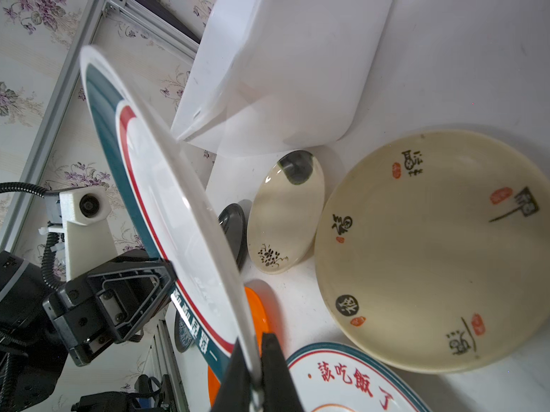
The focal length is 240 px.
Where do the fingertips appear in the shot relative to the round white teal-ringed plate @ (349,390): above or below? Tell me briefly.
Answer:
The fingertips appear above the round white teal-ringed plate @ (349,390) in the shot.
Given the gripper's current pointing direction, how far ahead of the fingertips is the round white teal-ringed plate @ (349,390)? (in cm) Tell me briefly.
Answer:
3.7cm.
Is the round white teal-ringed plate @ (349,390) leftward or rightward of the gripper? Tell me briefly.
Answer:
For the round white teal-ringed plate @ (349,390), it's right.
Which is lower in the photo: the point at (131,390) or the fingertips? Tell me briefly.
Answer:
In the photo, the point at (131,390) appears lower than the fingertips.
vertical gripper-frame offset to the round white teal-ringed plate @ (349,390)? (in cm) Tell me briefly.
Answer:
Should be 10.2cm down.
